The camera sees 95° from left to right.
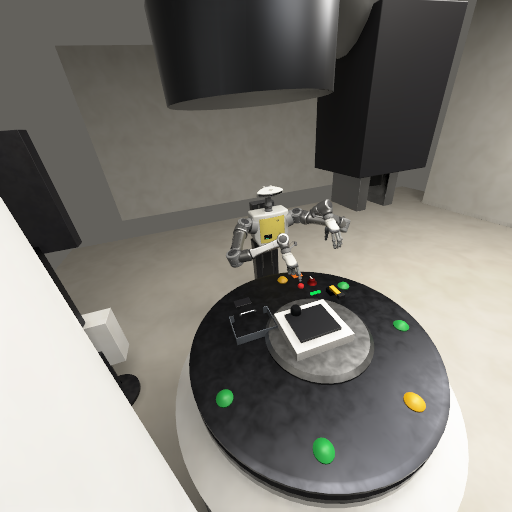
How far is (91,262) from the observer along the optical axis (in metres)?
4.049

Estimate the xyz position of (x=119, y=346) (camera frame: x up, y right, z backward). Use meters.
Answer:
(-0.675, -1.018, -1.736)

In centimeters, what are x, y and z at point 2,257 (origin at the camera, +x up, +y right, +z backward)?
(-0.1, -13.1, -12.0)

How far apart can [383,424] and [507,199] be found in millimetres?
5043

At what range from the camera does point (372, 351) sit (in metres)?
1.041

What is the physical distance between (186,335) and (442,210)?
5.425m

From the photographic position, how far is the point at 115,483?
0.578 feet

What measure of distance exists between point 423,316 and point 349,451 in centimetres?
216.2

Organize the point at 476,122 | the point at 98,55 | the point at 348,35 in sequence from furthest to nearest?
the point at 98,55
the point at 476,122
the point at 348,35

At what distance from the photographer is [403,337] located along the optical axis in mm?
1113

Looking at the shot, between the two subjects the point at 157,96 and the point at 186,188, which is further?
the point at 186,188

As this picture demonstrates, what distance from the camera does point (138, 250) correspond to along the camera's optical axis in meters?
4.315

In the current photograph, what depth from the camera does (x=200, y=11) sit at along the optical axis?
22.1 cm

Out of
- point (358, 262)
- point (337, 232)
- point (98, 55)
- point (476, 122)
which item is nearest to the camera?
point (337, 232)

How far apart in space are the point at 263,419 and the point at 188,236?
13.785 ft

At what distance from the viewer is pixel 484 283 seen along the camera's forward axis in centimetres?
274.6

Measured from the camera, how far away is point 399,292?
2732mm

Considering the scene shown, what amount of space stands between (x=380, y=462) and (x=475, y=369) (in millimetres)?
1808

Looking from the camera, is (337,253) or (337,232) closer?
(337,232)

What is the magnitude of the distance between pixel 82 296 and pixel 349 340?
351.9 cm

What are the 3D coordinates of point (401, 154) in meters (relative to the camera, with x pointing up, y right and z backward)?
(0.239, 0.343, -0.549)

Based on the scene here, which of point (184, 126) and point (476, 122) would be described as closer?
point (476, 122)

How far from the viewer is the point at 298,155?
21.662 ft
